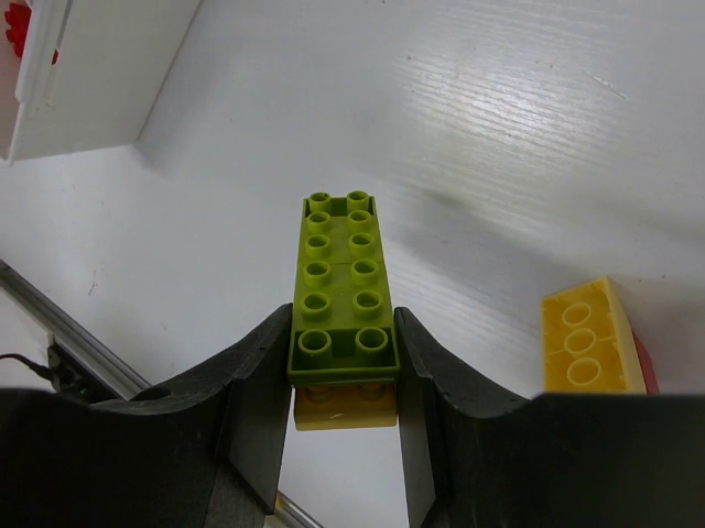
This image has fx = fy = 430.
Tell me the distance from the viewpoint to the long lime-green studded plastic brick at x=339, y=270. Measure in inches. Approx. 5.9 inches.
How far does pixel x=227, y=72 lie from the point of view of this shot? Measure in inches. Approx. 11.2 inches.
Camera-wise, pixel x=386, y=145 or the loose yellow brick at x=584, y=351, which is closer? The loose yellow brick at x=584, y=351.
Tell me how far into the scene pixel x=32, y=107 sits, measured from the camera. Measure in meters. Approx. 0.260 meters.
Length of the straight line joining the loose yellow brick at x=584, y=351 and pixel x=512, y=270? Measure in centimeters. Approx. 5.5 centimeters.
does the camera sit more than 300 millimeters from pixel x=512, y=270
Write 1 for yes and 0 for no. 0
